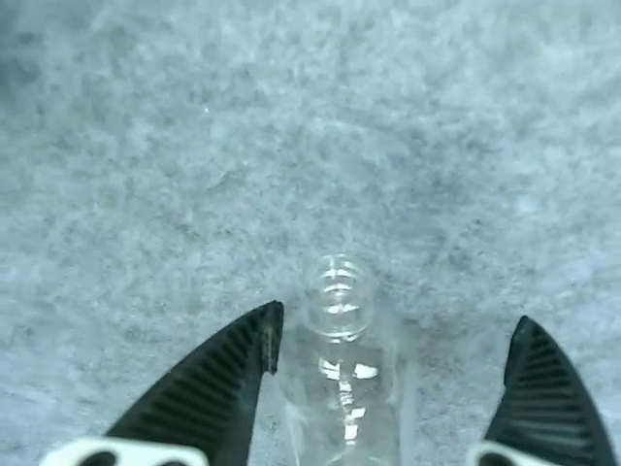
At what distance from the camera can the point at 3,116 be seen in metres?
0.12

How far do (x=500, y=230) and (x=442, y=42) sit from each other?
5.2 centimetres

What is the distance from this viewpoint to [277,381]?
15.4 centimetres

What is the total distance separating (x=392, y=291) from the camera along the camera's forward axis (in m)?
0.14

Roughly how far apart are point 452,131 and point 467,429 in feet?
0.38

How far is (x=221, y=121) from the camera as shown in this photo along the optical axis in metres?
0.11

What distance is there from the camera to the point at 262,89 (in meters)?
0.11

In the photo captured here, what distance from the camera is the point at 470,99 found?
10.3 centimetres

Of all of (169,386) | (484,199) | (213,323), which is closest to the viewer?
(169,386)

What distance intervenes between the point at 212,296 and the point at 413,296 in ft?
0.21

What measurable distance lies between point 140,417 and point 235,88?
3.00 inches

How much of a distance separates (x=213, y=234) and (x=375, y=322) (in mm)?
57

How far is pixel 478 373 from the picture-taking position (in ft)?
0.49

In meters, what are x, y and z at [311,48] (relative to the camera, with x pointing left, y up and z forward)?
(0.002, 0.043, 0.102)

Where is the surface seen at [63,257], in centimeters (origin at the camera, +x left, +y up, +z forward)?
(8.5, -0.8, 14.5)

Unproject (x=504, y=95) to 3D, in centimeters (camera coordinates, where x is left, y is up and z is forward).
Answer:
(-4.2, 3.2, 10.2)

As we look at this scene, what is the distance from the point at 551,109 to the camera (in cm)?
10.2

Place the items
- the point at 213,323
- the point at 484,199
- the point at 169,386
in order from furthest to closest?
the point at 213,323 → the point at 484,199 → the point at 169,386

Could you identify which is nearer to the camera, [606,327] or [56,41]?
[56,41]

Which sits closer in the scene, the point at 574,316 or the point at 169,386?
the point at 169,386

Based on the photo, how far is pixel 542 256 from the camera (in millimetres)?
122

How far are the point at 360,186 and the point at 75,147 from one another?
80 millimetres

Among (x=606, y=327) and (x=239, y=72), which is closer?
(x=239, y=72)
